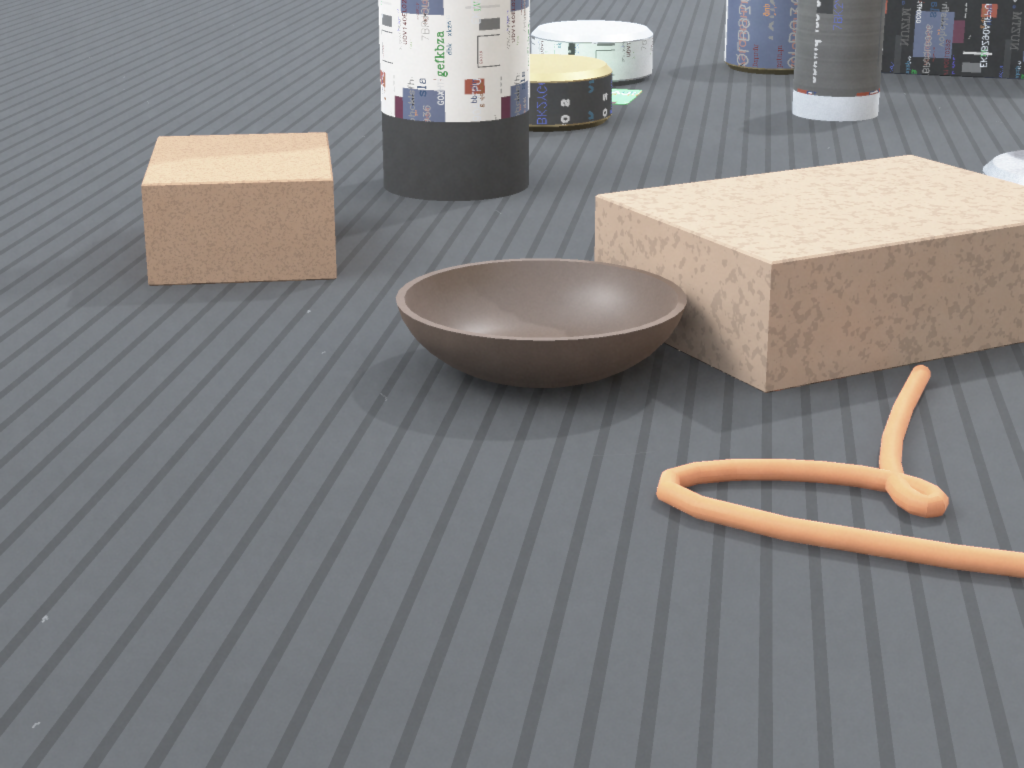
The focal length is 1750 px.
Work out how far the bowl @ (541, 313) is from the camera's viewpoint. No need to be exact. 66 cm
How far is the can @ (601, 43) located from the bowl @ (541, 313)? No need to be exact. 56 cm
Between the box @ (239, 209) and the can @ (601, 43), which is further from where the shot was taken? The can
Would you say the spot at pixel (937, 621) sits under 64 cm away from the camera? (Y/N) Y
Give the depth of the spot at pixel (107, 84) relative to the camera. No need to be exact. 121 cm
